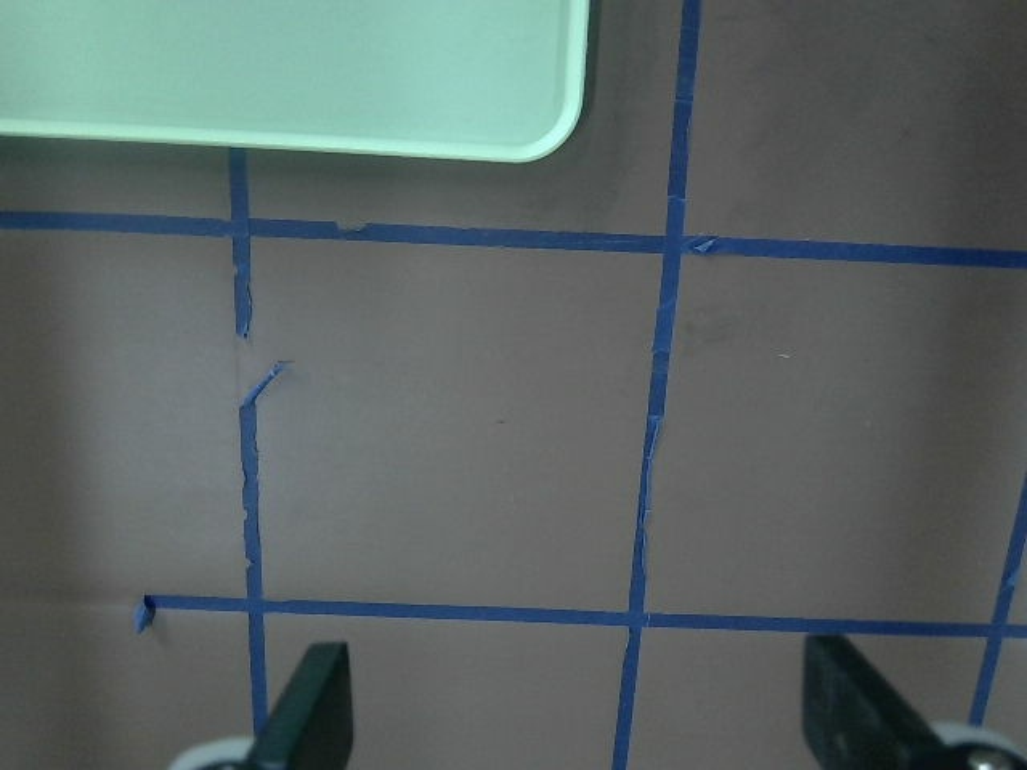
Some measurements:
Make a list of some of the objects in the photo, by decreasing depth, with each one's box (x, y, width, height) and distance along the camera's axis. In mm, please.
- blue tape: [611, 627, 31, 141], 495 mm
- blue tape: [629, 415, 34, 201], 480 mm
- blue tape: [133, 595, 23, 39], 480 mm
- blue tape: [144, 595, 116, 18], 479 mm
- blue tape: [685, 236, 342, 34], 426 mm
- blue tape: [250, 218, 414, 35], 419 mm
- blue tape: [0, 212, 233, 25], 417 mm
- blue tape: [229, 148, 23, 190], 410 mm
- light green tray: [0, 0, 589, 162], 399 mm
- blue tape: [666, 0, 35, 236], 396 mm

